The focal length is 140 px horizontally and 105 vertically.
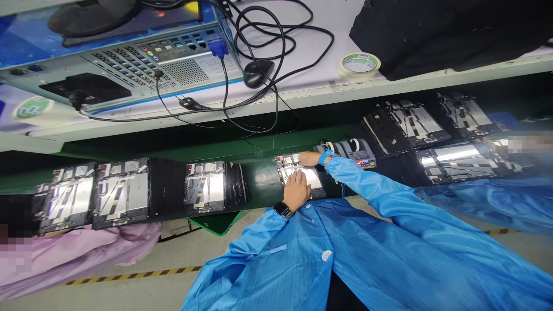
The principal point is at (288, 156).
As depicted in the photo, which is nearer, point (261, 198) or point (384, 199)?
point (384, 199)

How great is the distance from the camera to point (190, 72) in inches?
12.53

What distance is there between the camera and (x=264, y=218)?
0.400 m

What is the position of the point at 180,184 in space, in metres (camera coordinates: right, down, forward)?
(-0.410, 0.139, 0.514)

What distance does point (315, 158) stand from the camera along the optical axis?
0.432 meters

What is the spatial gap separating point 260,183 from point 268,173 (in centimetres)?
7.9

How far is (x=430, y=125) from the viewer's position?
1.570ft

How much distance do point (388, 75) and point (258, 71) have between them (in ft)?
1.010

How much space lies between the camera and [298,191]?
1.464ft

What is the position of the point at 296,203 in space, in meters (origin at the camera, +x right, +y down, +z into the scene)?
(0.024, 0.193, 0.425)

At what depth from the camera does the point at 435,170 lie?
0.446 metres

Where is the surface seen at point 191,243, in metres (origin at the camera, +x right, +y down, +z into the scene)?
(-1.003, 1.175, 1.390)

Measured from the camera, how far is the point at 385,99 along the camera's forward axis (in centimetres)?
50.9

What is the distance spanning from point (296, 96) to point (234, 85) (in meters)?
0.172

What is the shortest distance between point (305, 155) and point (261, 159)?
14.37 inches

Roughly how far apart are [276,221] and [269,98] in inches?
17.18

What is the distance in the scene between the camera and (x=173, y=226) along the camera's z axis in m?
1.393

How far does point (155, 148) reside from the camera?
87.5 centimetres

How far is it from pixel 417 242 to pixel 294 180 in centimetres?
33.7
